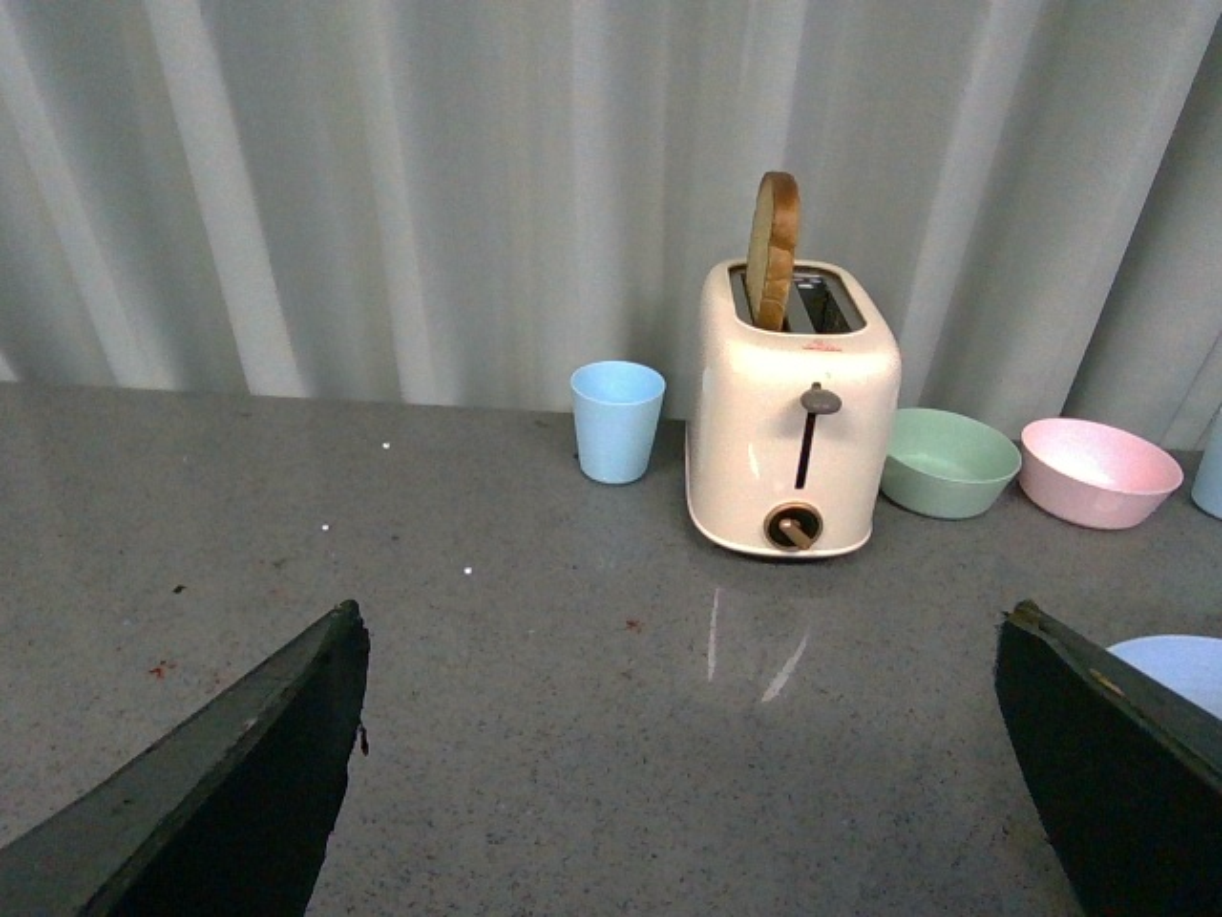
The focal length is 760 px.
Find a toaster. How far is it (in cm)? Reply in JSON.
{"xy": [795, 402], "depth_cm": 48.0}
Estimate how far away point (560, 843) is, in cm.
36.5
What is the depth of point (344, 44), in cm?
58.7
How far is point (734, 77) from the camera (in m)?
0.593
